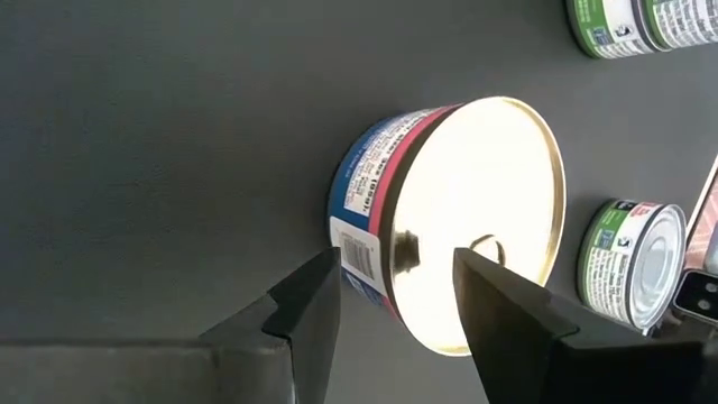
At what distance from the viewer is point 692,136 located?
1.103 ft

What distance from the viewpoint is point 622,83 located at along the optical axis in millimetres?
247

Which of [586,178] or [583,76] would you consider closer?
[583,76]

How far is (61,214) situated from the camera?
9.4 cm

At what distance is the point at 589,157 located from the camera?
0.238 m

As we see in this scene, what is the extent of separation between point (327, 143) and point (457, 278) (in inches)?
2.62

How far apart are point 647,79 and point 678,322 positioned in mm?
242

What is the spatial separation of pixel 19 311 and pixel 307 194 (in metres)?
0.085

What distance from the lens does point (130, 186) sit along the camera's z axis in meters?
0.102

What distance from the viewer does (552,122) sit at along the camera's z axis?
208 mm

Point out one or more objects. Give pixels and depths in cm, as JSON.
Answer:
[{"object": "gold-topped tin", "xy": [466, 225], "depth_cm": 11.7}]

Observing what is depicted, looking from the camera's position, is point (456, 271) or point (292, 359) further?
point (456, 271)

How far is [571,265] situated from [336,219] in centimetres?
19.6

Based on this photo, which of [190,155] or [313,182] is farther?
[313,182]

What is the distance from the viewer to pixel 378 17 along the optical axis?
5.38 inches

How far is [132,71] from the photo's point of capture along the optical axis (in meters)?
0.098

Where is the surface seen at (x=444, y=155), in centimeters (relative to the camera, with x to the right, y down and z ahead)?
(2.4, -1.5, 10.7)

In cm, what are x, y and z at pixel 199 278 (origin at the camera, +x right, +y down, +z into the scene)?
(-5.2, 2.3, 11.6)
